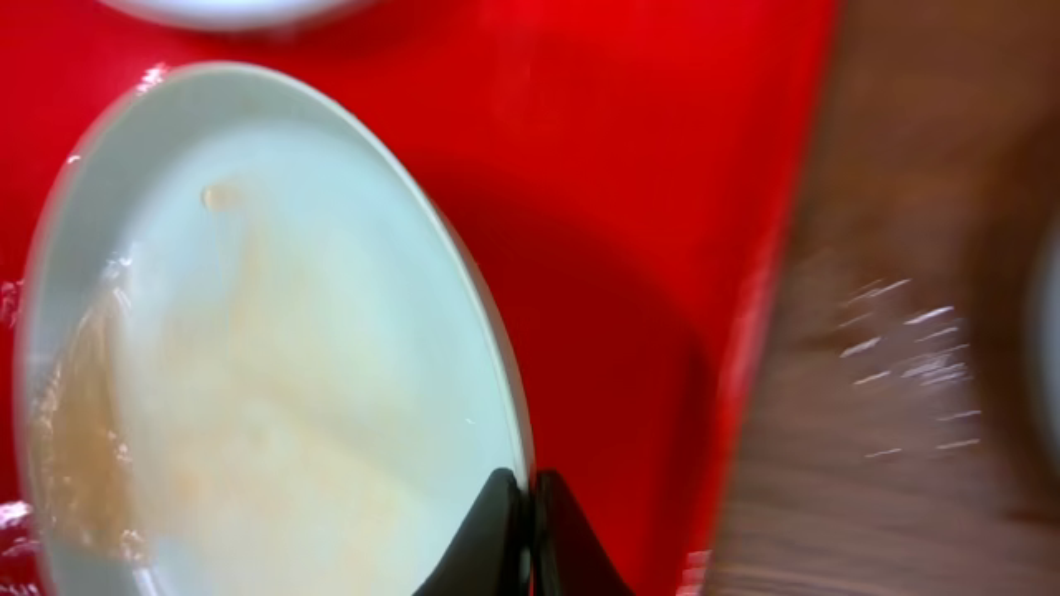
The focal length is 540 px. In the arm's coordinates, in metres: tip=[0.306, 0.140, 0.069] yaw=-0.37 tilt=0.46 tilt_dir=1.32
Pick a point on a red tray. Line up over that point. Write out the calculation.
Red tray: at (590, 121)
Where the gripper would land: (539, 413)
Gap right in the picture ≈ 0.015 m
Gap up in the picture ≈ 0.093 m
Picture right, in the arm's axes = (cos(yaw), sin(yaw)) = (cos(-0.37), sin(-0.37)) = (0.932, -0.362)
Picture up, in the arm's axes = (-sin(yaw), cos(yaw)) = (0.362, 0.932)
Move = gap right × picture right + gap up × picture up = 0.015 × (0.932, -0.362) + 0.093 × (0.362, 0.932) = (0.048, 0.081) m
Goal = tip + move = (0.306, 0.140) + (0.048, 0.081) = (0.354, 0.221) m
Distance to move = √(0.048² + 0.081²) = 0.094 m
Lined up to begin with (within 0.02 m)? 0.094 ≥ 0.02, so no
